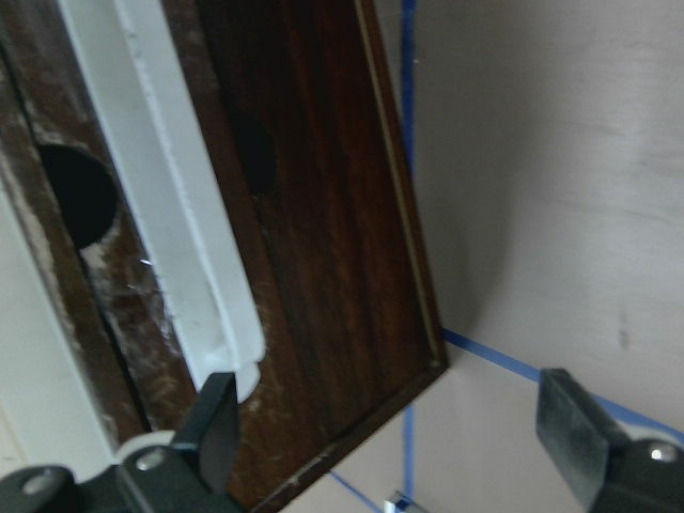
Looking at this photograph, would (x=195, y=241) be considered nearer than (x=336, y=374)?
Yes

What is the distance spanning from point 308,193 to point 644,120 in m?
0.155

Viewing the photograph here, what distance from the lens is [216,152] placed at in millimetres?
220

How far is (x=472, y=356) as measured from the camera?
32.8cm

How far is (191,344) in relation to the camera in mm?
209

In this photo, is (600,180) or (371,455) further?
(371,455)

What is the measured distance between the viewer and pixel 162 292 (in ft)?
0.660

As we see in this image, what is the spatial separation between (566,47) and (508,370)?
18.7 centimetres

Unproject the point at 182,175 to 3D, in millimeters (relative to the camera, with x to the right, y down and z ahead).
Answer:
(-59, -28, 175)

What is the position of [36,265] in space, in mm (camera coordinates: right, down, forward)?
(-112, 4, 177)

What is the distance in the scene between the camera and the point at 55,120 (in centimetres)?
17.9

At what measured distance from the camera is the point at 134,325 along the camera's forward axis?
19.8 cm

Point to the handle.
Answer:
(176,213)

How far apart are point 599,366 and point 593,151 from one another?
0.115 m

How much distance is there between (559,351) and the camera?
0.921 feet

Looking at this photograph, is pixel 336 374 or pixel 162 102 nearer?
pixel 162 102

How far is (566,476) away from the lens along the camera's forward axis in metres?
0.125

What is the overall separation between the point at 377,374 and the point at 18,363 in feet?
0.590
